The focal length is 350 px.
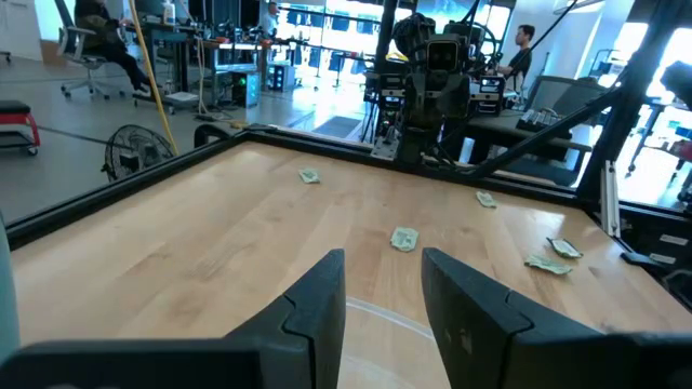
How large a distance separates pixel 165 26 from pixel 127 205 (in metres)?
5.03

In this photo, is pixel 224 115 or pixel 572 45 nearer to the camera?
pixel 572 45

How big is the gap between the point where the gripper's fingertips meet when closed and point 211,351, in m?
0.08

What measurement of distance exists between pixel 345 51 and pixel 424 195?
187.03 inches

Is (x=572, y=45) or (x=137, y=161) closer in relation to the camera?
(x=137, y=161)

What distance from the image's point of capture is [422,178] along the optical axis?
74.2 centimetres

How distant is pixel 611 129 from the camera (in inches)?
25.82

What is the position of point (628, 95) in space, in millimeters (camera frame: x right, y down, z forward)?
(508, -186, 628)

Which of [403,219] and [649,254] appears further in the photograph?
[649,254]

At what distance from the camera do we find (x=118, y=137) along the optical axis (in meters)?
1.79

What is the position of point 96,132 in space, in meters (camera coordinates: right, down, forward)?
(-2.596, -0.678, 3.566)

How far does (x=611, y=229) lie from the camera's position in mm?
617

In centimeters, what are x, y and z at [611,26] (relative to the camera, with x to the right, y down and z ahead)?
(309.2, -202.4, 407.6)

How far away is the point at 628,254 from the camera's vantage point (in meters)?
0.54

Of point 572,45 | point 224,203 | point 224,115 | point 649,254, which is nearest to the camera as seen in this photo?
point 224,203

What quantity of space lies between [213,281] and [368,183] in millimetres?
379

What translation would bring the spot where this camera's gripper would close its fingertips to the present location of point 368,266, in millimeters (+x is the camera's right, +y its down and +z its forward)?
(13, 62, 305)

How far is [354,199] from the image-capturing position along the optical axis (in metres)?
0.59

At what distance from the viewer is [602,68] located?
13.790ft

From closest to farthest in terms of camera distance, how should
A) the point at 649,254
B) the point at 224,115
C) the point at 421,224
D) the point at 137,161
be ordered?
the point at 421,224 → the point at 649,254 → the point at 137,161 → the point at 224,115

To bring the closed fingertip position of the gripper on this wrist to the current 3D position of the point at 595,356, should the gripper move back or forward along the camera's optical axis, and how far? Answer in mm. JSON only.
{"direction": "back", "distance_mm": 69}

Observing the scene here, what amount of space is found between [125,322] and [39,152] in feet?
11.89

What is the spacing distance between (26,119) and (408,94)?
3624 millimetres

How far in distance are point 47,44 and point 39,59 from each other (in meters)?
0.28

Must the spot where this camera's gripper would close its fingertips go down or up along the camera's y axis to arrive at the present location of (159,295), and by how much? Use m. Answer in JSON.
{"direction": "down", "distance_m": 0.071}

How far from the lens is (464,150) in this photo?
3.732 feet

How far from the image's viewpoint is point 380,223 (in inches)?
20.68
